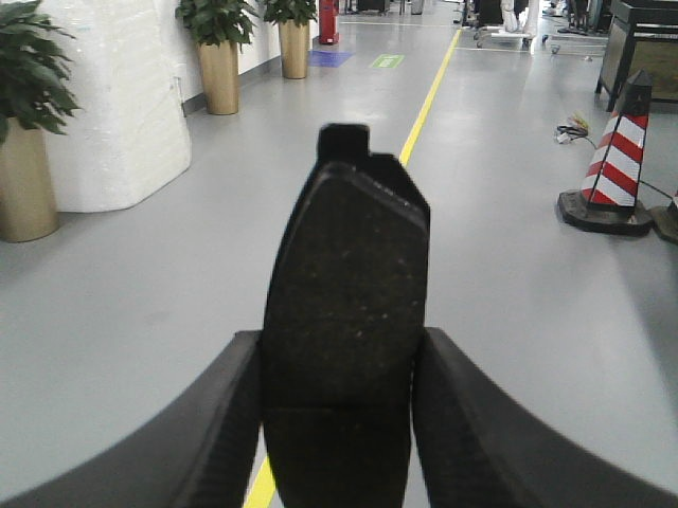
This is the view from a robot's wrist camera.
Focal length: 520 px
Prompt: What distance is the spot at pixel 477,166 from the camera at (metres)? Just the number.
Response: 3.06

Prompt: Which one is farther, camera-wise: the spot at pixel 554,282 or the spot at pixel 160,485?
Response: spot at pixel 554,282

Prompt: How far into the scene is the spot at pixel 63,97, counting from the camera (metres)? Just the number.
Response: 2.14

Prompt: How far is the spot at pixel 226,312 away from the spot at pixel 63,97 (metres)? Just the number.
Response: 1.14

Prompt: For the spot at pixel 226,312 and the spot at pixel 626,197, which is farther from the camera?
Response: spot at pixel 626,197

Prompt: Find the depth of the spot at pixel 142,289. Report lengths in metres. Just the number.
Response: 1.96

